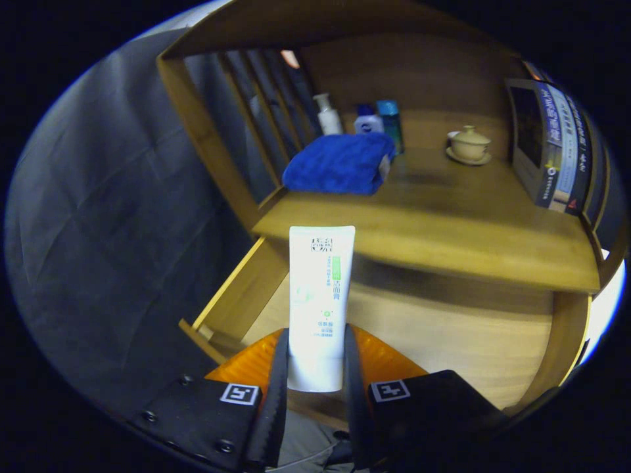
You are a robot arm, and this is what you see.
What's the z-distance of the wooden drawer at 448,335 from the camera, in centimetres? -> The depth is 27.4 cm.
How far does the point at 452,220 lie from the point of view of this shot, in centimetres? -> 26.8 cm from the camera.
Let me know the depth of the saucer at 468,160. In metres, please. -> Maybe 0.352 m.
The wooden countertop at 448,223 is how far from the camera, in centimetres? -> The wooden countertop at 448,223 sits about 26.6 cm away.
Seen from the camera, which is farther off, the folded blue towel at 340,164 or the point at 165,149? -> I think the point at 165,149.
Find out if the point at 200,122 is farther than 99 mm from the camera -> Yes.
